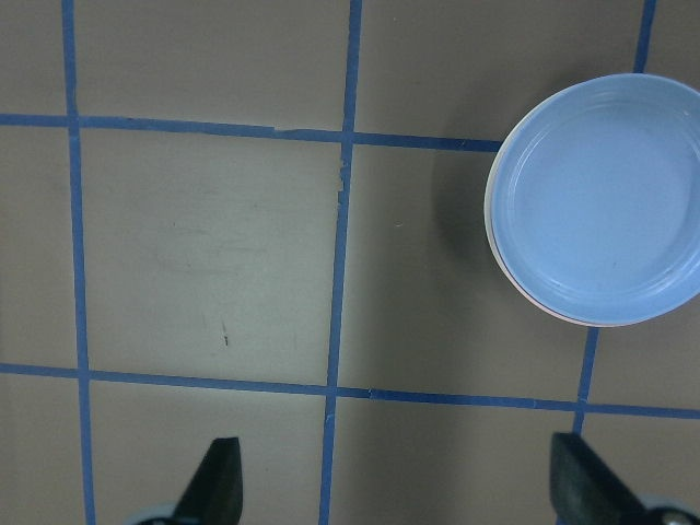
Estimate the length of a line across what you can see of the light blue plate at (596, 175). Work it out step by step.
Physical span ≈ 20.4 cm
Edge pixels: (595, 79), (595, 324)
Span in pixels = 324 - 79 = 245 px
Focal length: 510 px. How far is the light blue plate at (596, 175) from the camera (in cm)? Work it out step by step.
Depth = focal length * physical span / span in pixels = 510 * 20.4 / 245 = 42.5 cm
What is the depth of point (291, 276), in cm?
47.1
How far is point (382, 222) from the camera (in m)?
0.459
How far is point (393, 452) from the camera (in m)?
0.506
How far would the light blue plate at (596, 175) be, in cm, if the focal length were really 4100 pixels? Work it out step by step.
Depth = focal length * physical span / span in pixels = 4100 * 20.4 / 245 = 341.4 cm
